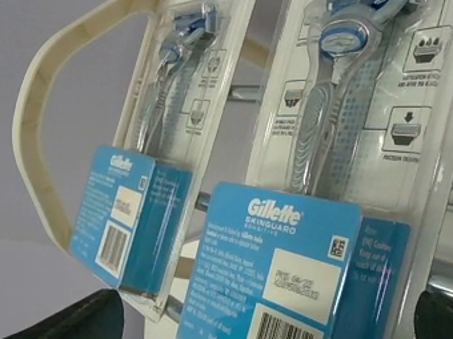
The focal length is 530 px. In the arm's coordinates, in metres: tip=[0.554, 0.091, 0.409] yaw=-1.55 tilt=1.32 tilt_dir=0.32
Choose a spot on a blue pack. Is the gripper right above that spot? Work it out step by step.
Blue pack: pixel (293, 277)
Going straight down, the gripper lands at: (324, 302)
Gap right in the picture: about -0.013 m
Gap up in the picture: about 0.010 m
Picture right, in the arm's axes = (cos(yaw), sin(yaw)) = (cos(-1.55), sin(-1.55)) = (0.021, -1.000)
Picture up, in the arm's axes = (-sin(yaw), cos(yaw)) = (1.000, 0.021)
Move = gap right * picture right + gap up * picture up = -0.013 * (0.021, -1.000) + 0.010 * (1.000, 0.021) = (0.010, 0.013) m
Goal = tip + move = (0.554, 0.091) + (0.010, 0.013) = (0.564, 0.104) m
Length of the move = sqrt(0.010^2 + 0.013^2) = 0.016 m
Lined up (within 0.02 m)? 0.016 < 0.02, so yes
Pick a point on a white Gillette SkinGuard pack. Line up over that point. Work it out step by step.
White Gillette SkinGuard pack: pixel (317, 250)
Going straight down, the gripper lands at: (324, 302)
Gap right in the picture: about -0.002 m
Gap up in the picture: about 0.017 m
Picture right, in the arm's axes = (cos(yaw), sin(yaw)) = (cos(-1.55), sin(-1.55)) = (0.021, -1.000)
Picture up, in the arm's axes = (-sin(yaw), cos(yaw)) = (1.000, 0.021)
Move = gap right * picture right + gap up * picture up = -0.002 * (0.021, -1.000) + 0.017 * (1.000, 0.021) = (0.017, 0.002) m
Goal = tip + move = (0.554, 0.091) + (0.017, 0.002) = (0.571, 0.093) m
Length of the move = sqrt(0.017^2 + 0.002^2) = 0.017 m
Lined up before the move (within 0.02 m)? 0.017 < 0.02, so yes
